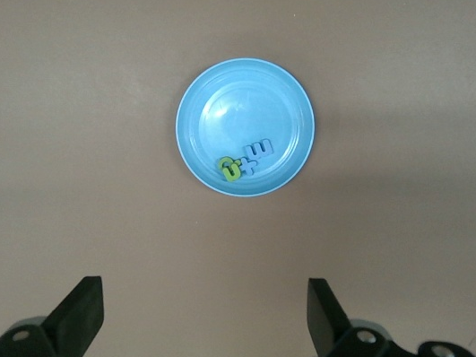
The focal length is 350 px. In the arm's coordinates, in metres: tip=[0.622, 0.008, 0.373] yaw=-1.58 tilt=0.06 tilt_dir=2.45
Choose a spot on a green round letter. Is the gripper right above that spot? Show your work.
Green round letter: pixel (229, 168)
Going straight down, the gripper lands at: (229, 175)
Offset right in the image ~ 0.001 m
Offset up in the image ~ 0.010 m
Image right, in the arm's axes = (cos(yaw), sin(yaw)) = (cos(-1.58), sin(-1.58)) = (-0.009, -1.000)
Image up, in the arm's axes = (-sin(yaw), cos(yaw)) = (1.000, -0.009)
Move = offset right * image right + offset up * image up = 0.001 * (-0.009, -1.000) + 0.010 * (1.000, -0.009) = (0.010, -0.001) m
Goal = tip + move = (0.622, 0.008) + (0.010, -0.001) = (0.632, 0.007) m
Length of the move = sqrt(0.010**2 + (-0.001)**2) = 0.010 m
Lined up (within 0.02 m)? 0.010 < 0.02, so yes
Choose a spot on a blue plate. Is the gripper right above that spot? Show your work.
Blue plate: pixel (206, 99)
Going straight down, the gripper lands at: (229, 175)
Offset right in the image ~ -0.031 m
Offset up in the image ~ 0.114 m
Image right, in the arm's axes = (cos(yaw), sin(yaw)) = (cos(-1.58), sin(-1.58)) = (-0.009, -1.000)
Image up, in the arm's axes = (-sin(yaw), cos(yaw)) = (1.000, -0.009)
Move = offset right * image right + offset up * image up = -0.031 * (-0.009, -1.000) + 0.114 * (1.000, -0.009) = (0.114, 0.030) m
Goal = tip + move = (0.622, 0.008) + (0.114, 0.030) = (0.736, 0.038) m
Length of the move = sqrt(0.114**2 + 0.030**2) = 0.118 m
Lined up (within 0.02 m)? 0.118 >= 0.02, so no
